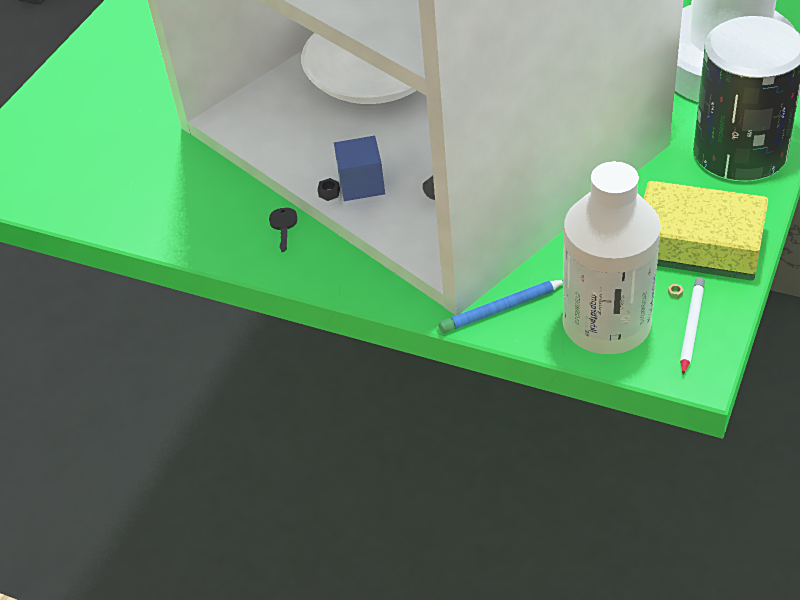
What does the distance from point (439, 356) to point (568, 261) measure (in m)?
0.134

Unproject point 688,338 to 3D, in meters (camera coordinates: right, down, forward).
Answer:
(0.202, 0.027, 0.896)

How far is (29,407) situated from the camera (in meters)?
1.713

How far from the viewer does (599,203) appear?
824 mm

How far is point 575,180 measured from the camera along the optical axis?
96.4 cm

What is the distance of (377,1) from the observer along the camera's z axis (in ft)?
2.802

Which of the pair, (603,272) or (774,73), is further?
(774,73)

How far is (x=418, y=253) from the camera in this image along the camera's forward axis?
0.967 metres

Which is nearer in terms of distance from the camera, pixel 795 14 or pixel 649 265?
pixel 649 265

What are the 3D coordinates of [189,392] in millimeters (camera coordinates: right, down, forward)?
(-281, 124, 1708)

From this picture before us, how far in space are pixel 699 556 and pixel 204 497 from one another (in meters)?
0.602

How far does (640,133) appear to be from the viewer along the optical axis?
100.0 centimetres

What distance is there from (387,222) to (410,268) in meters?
0.054

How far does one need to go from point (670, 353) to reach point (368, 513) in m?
0.730

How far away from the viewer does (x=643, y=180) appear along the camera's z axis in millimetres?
1021

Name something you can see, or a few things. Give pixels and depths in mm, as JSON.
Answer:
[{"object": "pen", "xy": [498, 306], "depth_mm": 930}]

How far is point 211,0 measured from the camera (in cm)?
104.9

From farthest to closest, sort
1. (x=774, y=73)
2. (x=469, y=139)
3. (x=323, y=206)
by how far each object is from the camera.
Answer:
(x=323, y=206) → (x=774, y=73) → (x=469, y=139)
